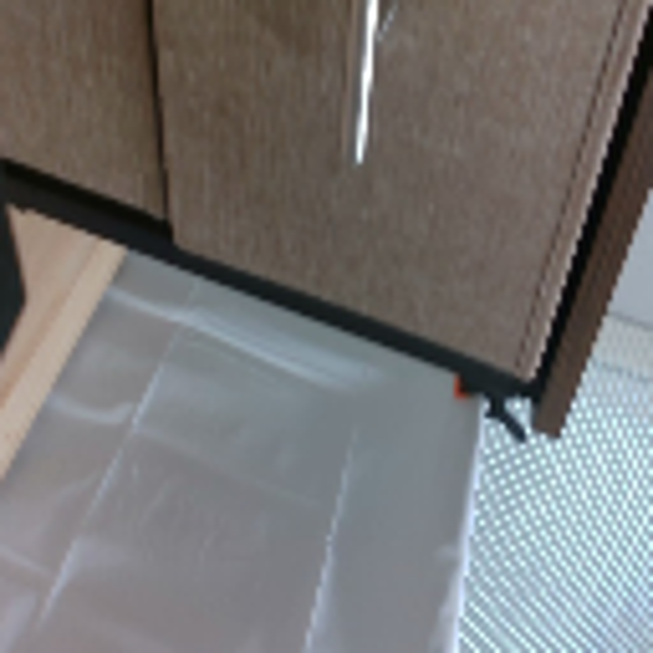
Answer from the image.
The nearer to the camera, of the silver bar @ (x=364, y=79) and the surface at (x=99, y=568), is the silver bar @ (x=364, y=79).
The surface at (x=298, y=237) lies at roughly 33.2cm from the camera.
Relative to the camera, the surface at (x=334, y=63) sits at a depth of 28.3cm.
